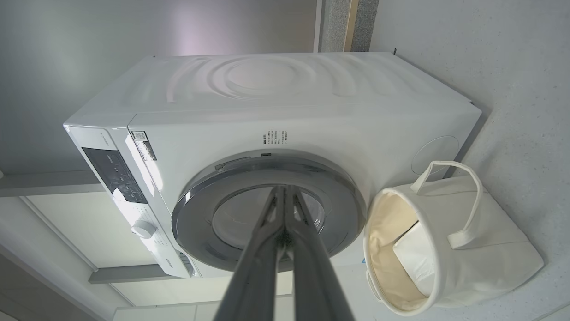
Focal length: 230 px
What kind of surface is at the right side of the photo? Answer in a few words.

A plain grey floor

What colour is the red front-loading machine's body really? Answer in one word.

White

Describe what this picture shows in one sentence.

A sideways view from a gripper's camera shows a white front-loading washing machine with a round door, next to an open cream-coloured basket with handles on a grey floor.

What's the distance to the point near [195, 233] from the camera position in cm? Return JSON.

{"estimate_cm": 57.8}

